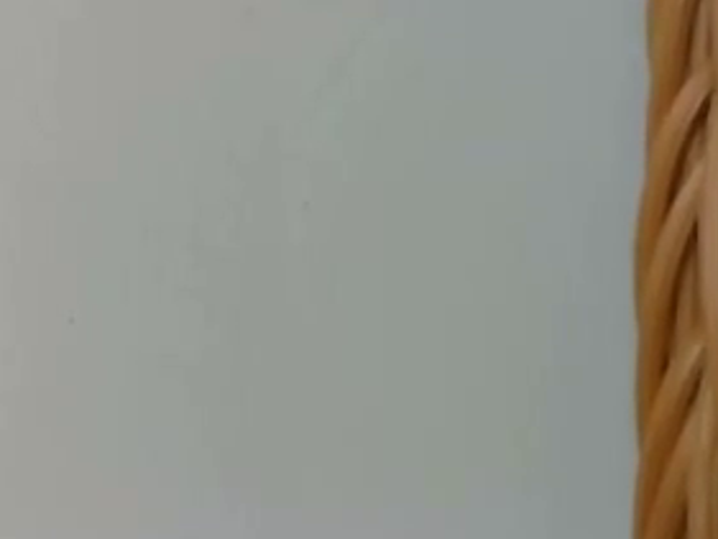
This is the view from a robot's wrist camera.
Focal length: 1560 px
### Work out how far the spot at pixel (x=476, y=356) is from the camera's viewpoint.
30.0 centimeters

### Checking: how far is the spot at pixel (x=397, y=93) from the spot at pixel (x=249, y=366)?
5.9 centimeters

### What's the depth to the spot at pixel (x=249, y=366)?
27.9 centimeters

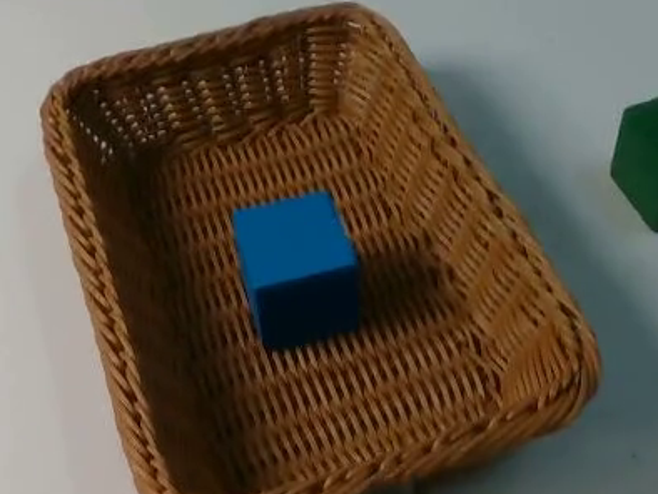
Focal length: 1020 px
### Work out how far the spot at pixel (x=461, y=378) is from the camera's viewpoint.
48.4 centimeters

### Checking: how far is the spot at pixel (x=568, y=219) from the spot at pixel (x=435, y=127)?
10.0 centimeters

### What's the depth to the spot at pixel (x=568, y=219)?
56.1 centimeters

